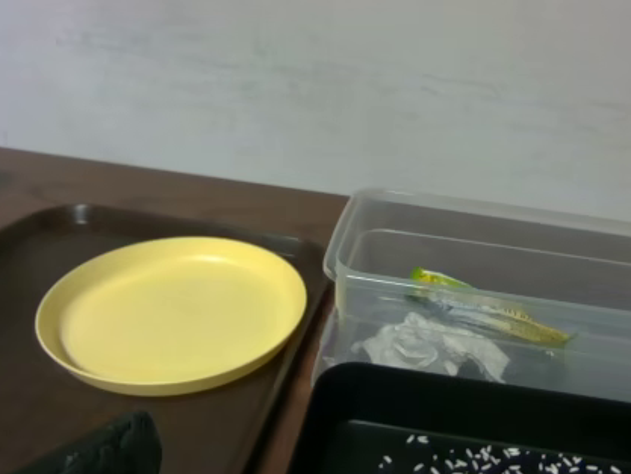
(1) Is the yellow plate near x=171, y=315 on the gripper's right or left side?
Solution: Left, I think.
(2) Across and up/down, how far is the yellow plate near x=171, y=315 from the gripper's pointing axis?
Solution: It's 17.0 cm left and 11.6 cm down in the gripper's frame.
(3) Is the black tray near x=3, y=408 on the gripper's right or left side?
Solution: Left, I think.
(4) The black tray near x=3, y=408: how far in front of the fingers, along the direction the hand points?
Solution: Close to 15.6 cm.
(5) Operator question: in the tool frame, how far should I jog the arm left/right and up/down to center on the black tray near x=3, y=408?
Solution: To line the gripper up with the black tray near x=3, y=408 in its own frame, it should move 23.2 cm left and 12.4 cm down.
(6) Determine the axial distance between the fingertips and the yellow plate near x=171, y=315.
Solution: About 25.4 cm, forward only.
